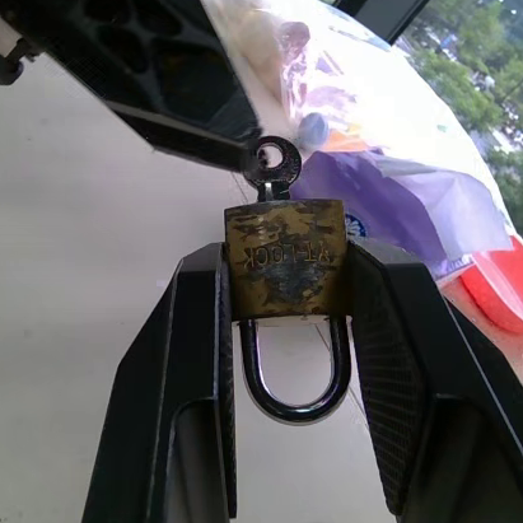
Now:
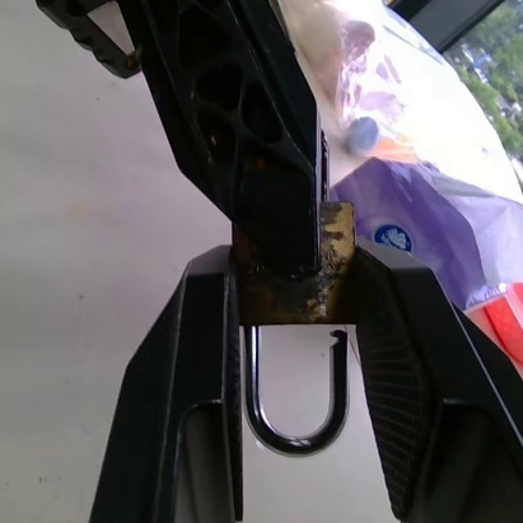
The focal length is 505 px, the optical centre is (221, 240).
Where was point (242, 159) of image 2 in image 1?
moved
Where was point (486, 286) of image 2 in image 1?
[447, 260]
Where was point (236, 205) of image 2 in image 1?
moved
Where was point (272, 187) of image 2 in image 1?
moved
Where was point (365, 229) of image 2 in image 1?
hidden
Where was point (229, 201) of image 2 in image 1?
moved
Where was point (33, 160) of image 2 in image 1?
out of view
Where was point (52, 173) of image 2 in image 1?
out of view
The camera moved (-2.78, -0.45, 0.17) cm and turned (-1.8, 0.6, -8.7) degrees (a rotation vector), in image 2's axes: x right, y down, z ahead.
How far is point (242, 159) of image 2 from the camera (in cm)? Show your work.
In image 1: it moved, so can't triangulate
Depth ~ 9.3 cm
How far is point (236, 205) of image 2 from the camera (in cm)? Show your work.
In image 1: it moved, so can't triangulate
Depth ~ 9.4 cm
